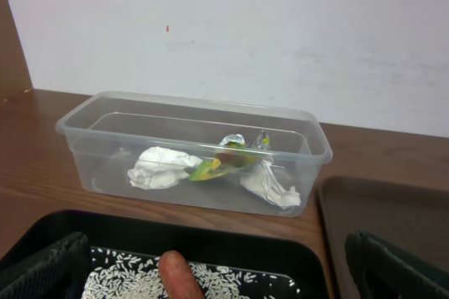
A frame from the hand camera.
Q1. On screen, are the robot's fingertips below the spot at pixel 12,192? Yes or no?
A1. Yes.

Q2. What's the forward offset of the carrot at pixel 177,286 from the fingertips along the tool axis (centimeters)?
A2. Close to 8.3 centimeters.

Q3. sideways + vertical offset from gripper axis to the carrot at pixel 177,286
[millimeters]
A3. You'd move 33 millimeters left and 132 millimeters down.

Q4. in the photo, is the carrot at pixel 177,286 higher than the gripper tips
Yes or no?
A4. No.

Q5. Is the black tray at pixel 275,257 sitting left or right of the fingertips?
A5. Pretty sure it's right.

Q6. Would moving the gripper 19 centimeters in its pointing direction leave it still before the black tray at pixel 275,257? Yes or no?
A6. no

